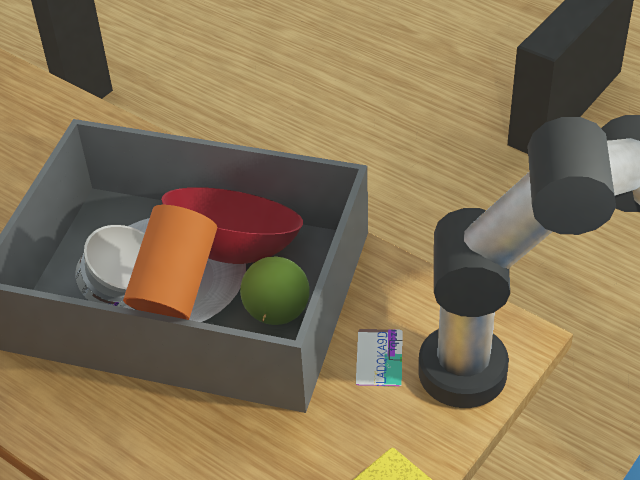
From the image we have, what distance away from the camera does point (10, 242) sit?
4.745 feet

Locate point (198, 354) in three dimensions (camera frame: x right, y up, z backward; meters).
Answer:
(-0.138, -0.130, -1.358)

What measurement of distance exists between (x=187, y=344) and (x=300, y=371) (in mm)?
133

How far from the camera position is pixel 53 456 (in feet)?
4.445

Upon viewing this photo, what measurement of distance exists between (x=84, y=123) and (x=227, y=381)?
422 millimetres

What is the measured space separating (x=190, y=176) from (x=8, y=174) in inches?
11.30

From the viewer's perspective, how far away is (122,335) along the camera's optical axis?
1.372m

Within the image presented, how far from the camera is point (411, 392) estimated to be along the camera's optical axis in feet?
4.586

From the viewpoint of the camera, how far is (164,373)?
1404mm

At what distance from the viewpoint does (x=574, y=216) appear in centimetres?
115.4

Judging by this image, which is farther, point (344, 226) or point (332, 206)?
point (332, 206)

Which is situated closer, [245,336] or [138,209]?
[245,336]

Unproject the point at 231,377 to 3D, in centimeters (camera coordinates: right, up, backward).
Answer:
(-10.2, -15.8, -137.3)

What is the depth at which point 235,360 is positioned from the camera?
4.418 feet

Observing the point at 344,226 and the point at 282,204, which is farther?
the point at 282,204

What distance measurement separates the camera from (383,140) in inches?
108.91

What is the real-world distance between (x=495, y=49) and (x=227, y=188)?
1.567 metres

